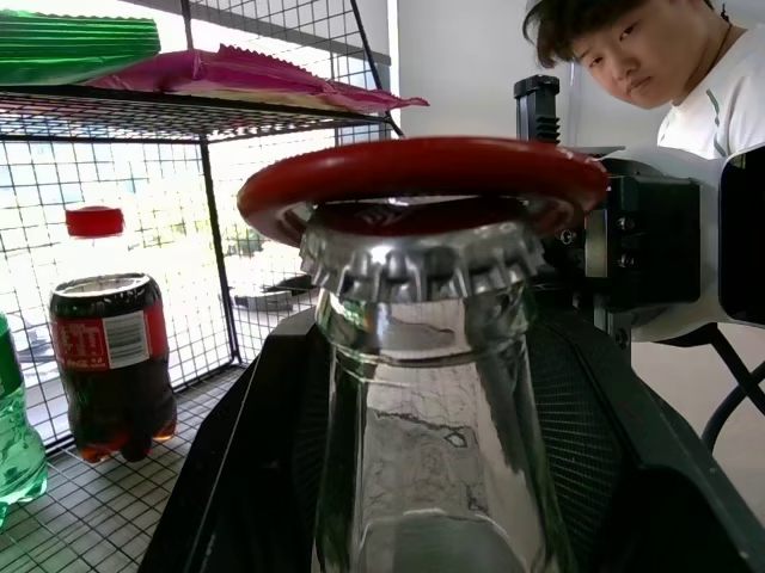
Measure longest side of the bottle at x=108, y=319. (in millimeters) approx. 157 mm
